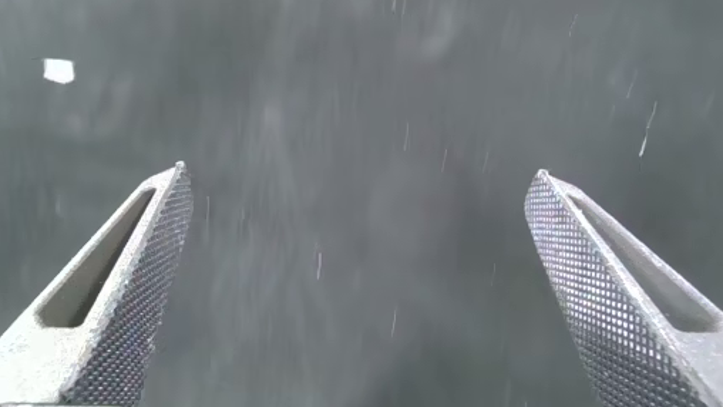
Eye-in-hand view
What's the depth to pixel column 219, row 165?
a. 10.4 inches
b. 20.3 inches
a. 10.4 inches
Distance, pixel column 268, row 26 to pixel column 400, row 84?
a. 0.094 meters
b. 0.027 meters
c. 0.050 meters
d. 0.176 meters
a. 0.094 meters
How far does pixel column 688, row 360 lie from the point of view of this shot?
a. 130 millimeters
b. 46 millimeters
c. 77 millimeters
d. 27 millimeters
c. 77 millimeters
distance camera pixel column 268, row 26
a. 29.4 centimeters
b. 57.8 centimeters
a. 29.4 centimeters
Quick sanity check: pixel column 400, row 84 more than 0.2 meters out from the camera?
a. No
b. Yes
b. Yes
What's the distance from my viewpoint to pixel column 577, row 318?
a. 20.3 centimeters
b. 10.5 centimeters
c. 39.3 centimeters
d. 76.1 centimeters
b. 10.5 centimeters
